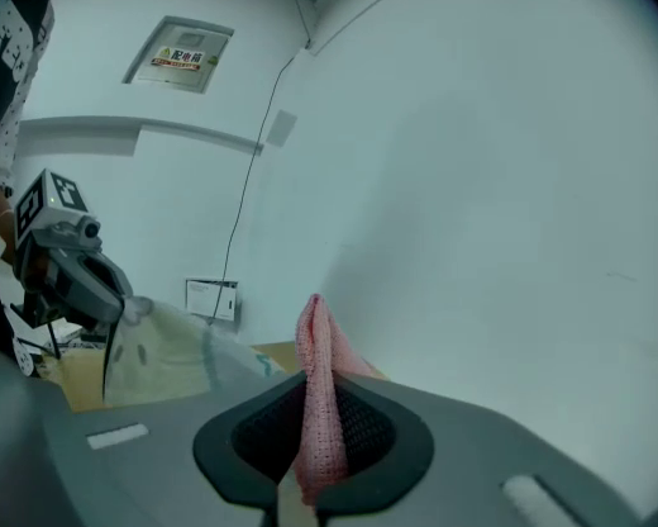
Q: Does the gap between the lens and point (x=489, y=294) exceed 40 cm? Return a boolean.
A: false
Q: Of point (x=351, y=139) and point (x=243, y=185), which sits deeper in the scene?
A: point (x=243, y=185)
Q: What is the distance between point (x=351, y=139) and point (x=308, y=270), measured point to point, in cm? Leave out the unit.
A: 42.9
Q: Find the distance between point (x=235, y=314) and the camera. Report lengths in cm. Leave out the unit.
A: 108.6
Q: what is distance of point (x=385, y=155) to the camera
Report lengths in cm. Leave out the unit.
A: 41.7
Q: I need to know which of point (x=308, y=270) and point (x=416, y=295) is farther from the camera.
A: point (x=308, y=270)
